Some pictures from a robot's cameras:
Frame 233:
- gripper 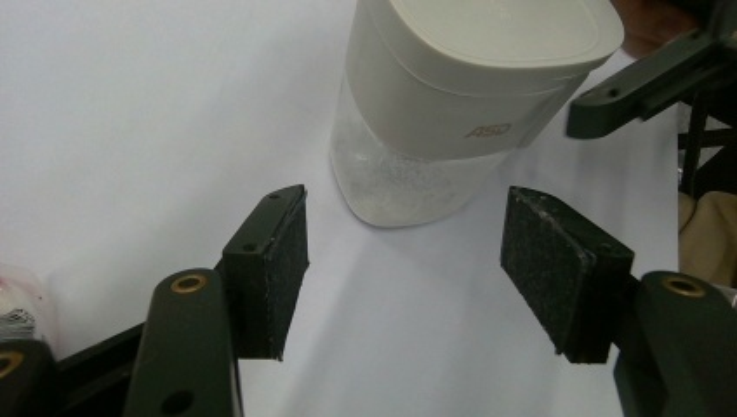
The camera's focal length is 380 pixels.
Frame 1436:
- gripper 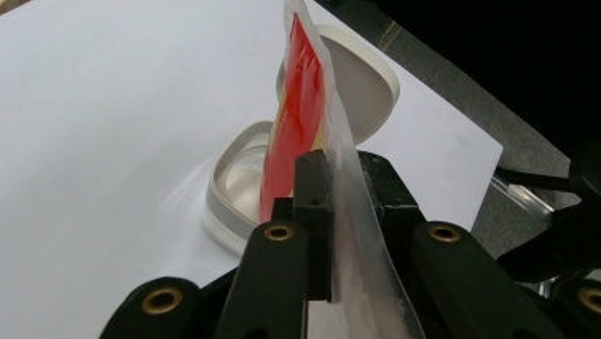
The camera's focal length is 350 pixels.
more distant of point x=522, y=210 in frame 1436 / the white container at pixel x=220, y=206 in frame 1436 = point x=522, y=210 in frame 1436
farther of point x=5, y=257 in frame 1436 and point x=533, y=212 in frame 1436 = point x=533, y=212 in frame 1436
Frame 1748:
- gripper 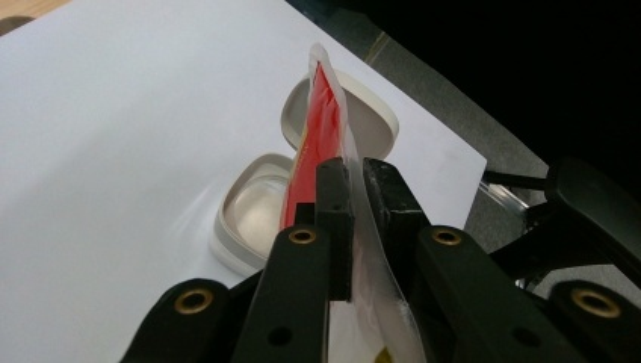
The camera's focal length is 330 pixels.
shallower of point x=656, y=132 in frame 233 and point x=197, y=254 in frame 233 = point x=197, y=254 in frame 233
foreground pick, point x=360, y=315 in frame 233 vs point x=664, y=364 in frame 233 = point x=664, y=364 in frame 233
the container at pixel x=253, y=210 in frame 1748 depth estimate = 32 cm
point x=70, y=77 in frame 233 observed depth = 21 cm
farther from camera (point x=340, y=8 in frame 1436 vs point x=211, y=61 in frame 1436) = point x=340, y=8 in frame 1436
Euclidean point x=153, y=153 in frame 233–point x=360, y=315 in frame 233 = 14 cm
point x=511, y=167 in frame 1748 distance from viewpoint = 136 cm
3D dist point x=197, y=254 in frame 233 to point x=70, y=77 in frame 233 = 13 cm
